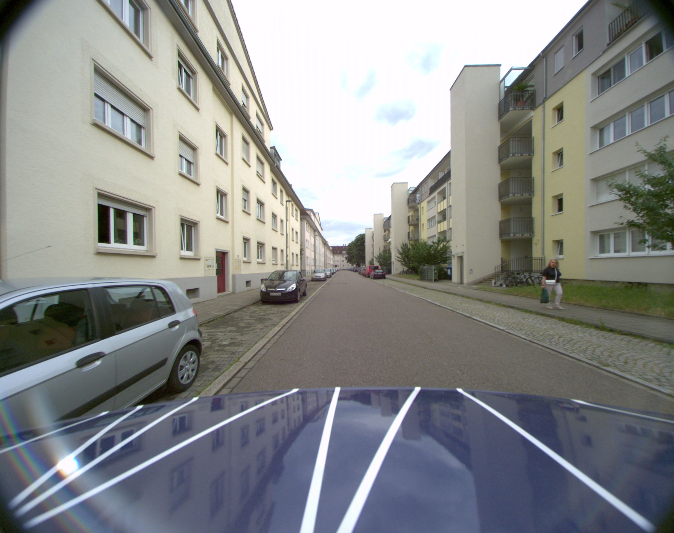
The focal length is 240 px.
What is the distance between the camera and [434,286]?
1883 centimetres

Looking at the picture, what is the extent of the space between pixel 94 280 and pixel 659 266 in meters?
19.6

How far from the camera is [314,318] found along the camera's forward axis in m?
7.80

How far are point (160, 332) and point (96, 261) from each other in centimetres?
487

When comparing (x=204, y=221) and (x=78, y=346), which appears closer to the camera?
(x=78, y=346)

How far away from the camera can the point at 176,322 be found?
3013 millimetres

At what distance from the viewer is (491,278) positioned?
679 inches

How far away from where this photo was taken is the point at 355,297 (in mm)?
12943

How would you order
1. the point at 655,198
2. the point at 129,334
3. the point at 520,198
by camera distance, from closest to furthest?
the point at 129,334
the point at 655,198
the point at 520,198

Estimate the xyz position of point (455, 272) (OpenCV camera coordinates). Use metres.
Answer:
(9.57, 0.26, 19.40)

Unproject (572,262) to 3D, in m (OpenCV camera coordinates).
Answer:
(13.45, -0.40, 13.61)

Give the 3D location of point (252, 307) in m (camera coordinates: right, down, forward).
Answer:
(-3.65, 1.61, 10.05)

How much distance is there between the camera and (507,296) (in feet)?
37.9

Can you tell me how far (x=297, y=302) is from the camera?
10.5m

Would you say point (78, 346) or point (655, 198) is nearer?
point (78, 346)

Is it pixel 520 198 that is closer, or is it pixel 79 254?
pixel 79 254

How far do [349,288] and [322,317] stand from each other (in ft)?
33.9

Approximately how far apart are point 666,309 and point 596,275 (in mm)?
7312

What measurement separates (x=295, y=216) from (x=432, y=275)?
18.3m

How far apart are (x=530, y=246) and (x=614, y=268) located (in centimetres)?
733

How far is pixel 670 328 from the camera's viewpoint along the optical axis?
5.67 m

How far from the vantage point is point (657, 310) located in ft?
21.7

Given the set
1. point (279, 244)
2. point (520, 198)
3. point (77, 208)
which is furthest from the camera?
point (279, 244)
